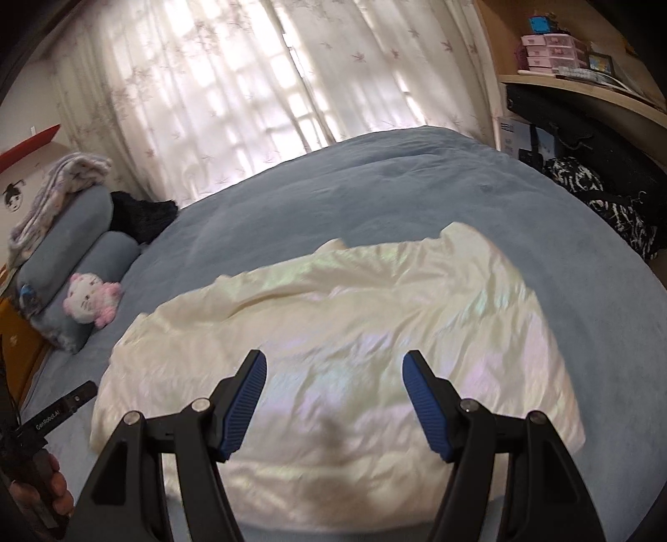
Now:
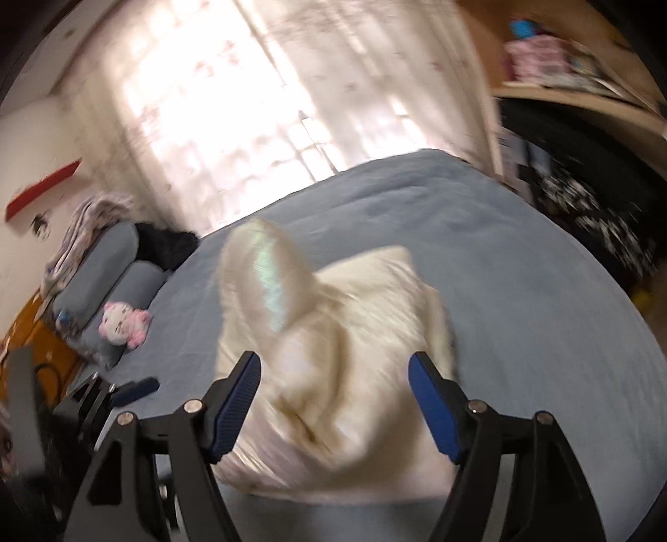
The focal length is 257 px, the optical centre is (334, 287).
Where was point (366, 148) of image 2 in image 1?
[368, 121]
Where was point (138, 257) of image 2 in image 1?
[111, 228]
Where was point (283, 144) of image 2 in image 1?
[279, 110]
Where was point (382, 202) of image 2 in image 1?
[396, 166]
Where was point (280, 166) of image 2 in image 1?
[273, 134]
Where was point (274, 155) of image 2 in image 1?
[268, 122]
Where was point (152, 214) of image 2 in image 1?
[130, 184]
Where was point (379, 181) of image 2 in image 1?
[386, 149]
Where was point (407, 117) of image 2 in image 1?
[410, 95]
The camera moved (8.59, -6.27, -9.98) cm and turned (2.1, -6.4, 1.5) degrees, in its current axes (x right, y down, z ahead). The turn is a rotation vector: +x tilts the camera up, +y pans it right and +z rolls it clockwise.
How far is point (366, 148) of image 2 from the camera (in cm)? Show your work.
Match in image 1: (368, 121)
Lens distortion: too large to triangulate
Estimated depth ≈ 108.6 cm
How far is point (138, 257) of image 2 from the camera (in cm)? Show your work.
Match in image 1: (111, 228)
Lens distortion: too large to triangulate
Estimated depth ≈ 107.8 cm
